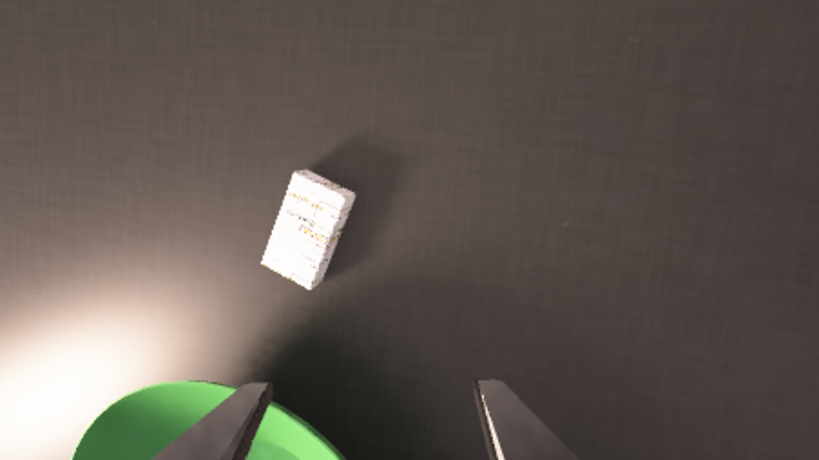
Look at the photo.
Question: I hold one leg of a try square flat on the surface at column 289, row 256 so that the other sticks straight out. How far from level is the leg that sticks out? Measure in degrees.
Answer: 90 deg

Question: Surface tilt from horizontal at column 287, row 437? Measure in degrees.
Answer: 31 deg

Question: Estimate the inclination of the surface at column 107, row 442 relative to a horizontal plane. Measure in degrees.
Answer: 47 deg

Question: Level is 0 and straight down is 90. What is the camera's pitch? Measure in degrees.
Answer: 71 deg

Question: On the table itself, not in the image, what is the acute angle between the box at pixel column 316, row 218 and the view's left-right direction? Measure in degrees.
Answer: 67 deg

